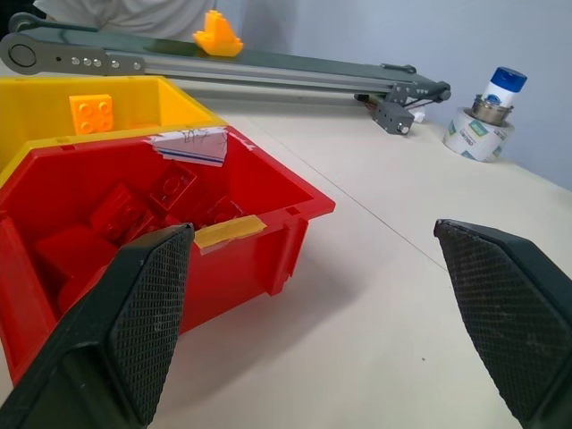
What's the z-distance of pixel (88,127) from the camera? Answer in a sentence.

It's about 315 mm away.

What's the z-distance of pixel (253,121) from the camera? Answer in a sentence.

It's roughly 513 mm from the lens.

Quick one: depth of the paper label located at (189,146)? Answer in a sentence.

Its depth is about 251 mm.

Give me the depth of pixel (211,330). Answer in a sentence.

It's about 213 mm away.

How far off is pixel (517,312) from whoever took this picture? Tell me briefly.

Close to 69 mm.

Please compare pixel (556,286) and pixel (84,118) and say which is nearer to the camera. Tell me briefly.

Pixel (556,286), it seems.

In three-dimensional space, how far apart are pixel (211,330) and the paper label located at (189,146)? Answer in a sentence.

That's roughly 127 mm.

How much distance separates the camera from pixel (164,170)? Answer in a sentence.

It's about 248 mm away.

